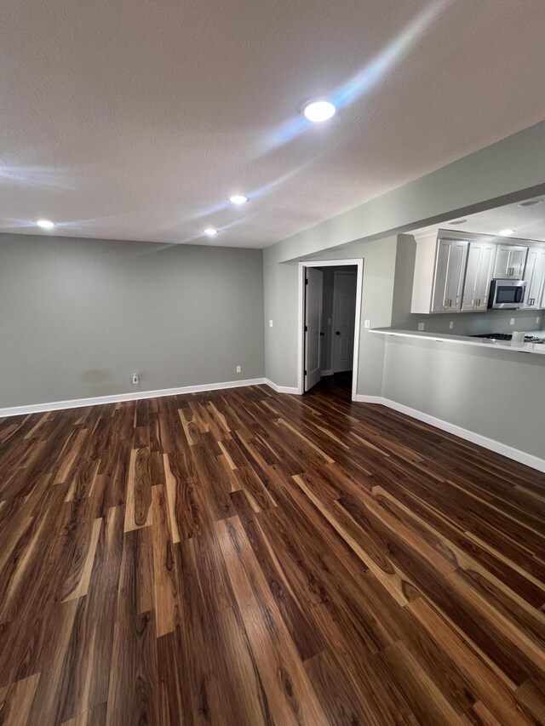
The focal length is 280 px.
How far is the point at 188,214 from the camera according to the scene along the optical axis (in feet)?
9.71

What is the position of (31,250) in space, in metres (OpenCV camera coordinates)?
(-3.30, -1.53, 3.85)

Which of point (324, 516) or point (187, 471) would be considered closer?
point (324, 516)

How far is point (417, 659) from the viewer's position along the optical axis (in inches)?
49.6

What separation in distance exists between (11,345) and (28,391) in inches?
26.6

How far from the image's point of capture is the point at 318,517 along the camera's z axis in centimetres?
211

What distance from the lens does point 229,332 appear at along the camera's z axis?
511 cm

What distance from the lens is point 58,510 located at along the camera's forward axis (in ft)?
7.30

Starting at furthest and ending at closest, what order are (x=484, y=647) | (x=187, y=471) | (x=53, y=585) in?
(x=187, y=471) → (x=53, y=585) → (x=484, y=647)

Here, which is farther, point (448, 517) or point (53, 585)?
point (448, 517)

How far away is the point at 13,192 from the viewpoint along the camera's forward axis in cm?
234

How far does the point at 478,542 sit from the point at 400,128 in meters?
2.57

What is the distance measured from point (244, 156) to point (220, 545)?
8.32ft

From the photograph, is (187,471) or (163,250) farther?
(163,250)

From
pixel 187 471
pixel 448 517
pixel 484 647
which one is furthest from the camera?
pixel 187 471

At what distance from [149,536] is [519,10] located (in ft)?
10.0

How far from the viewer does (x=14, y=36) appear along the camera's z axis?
3.18 ft

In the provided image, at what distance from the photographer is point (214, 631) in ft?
4.51

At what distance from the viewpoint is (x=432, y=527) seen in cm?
201

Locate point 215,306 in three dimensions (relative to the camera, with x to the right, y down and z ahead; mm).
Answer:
(-987, -980, 4918)

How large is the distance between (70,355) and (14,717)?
13.2 feet

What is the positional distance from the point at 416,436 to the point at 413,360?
1057 millimetres

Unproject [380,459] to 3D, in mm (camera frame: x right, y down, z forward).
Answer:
(1102, 985, 2887)
